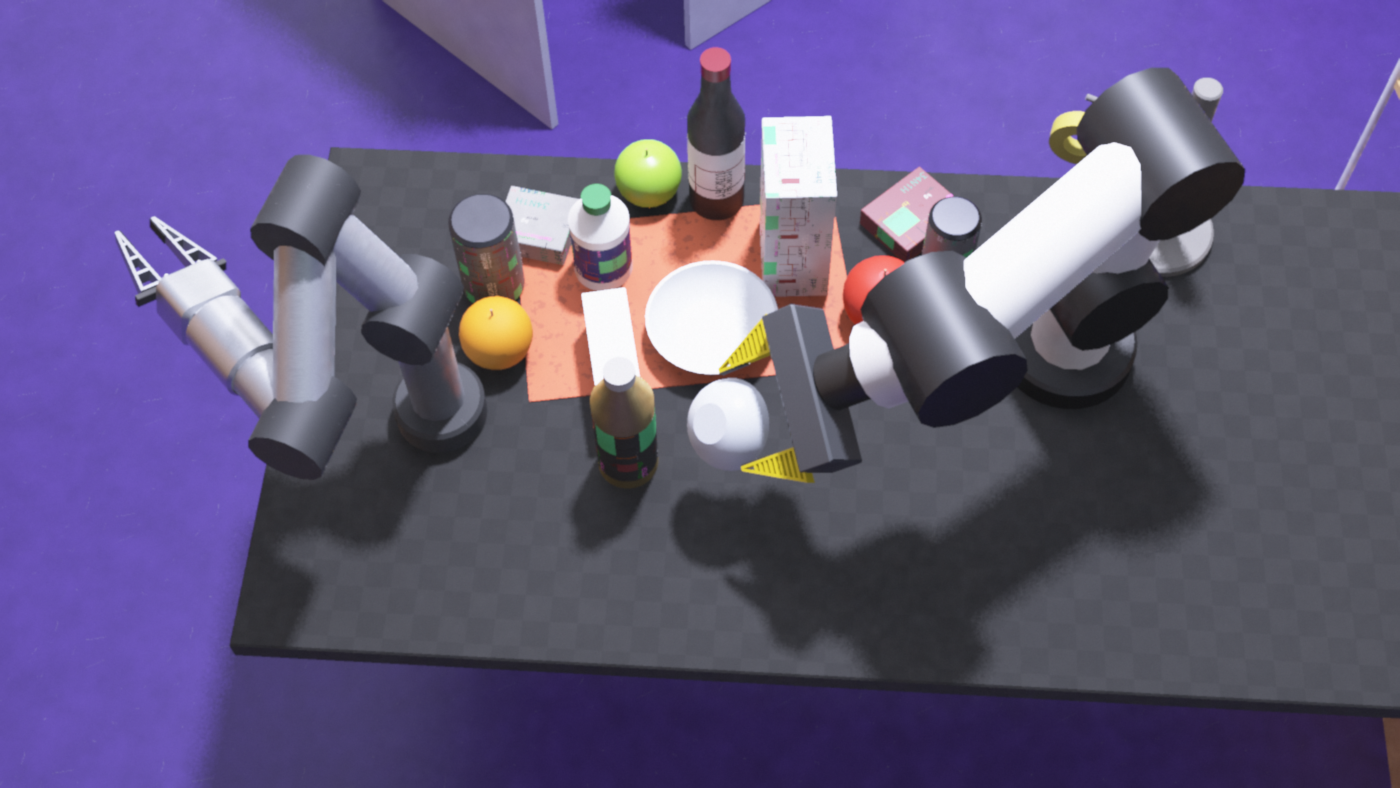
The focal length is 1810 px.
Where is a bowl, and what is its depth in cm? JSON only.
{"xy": [728, 424], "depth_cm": 166.7}
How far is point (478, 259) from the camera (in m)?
1.82
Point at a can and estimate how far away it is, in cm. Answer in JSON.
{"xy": [486, 248], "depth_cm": 180.2}
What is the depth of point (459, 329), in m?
1.84
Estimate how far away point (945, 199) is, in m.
1.80
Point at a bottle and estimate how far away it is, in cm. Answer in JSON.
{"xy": [716, 142], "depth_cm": 183.6}
